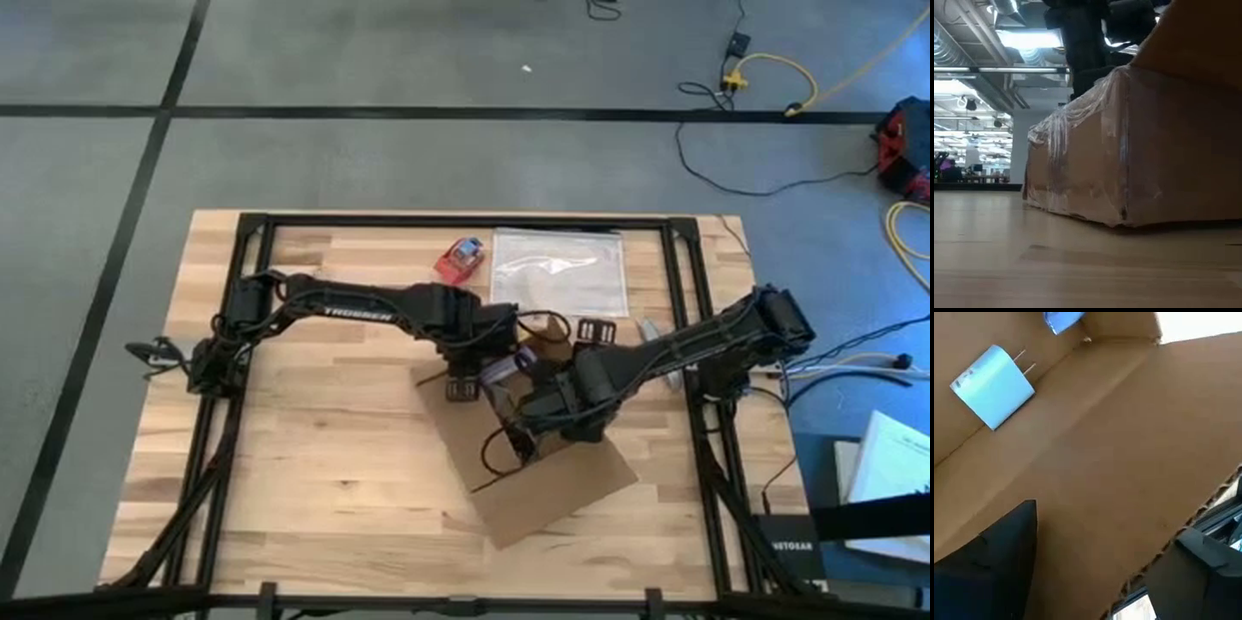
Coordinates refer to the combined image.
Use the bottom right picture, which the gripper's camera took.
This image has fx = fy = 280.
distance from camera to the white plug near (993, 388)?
Approximately 19.4 cm.
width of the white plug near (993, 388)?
Approximately 4.4 cm.
